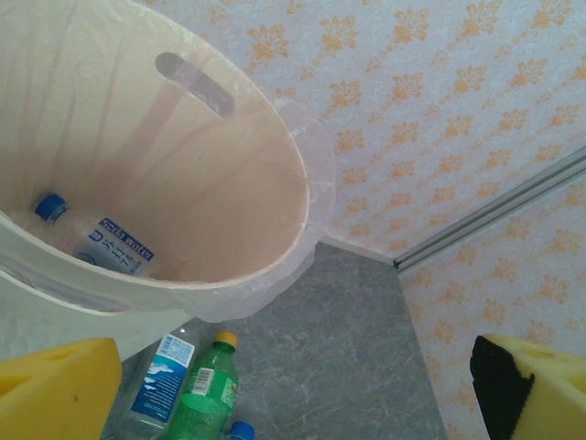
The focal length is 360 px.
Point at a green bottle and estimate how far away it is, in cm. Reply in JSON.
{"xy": [206, 403], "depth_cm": 40.4}
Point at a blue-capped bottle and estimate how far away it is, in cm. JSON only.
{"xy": [92, 237], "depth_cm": 43.3}
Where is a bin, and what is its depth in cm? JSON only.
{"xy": [131, 119], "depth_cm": 39.0}
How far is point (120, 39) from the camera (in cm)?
32.0
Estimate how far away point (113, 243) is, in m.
0.44
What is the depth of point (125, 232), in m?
0.46
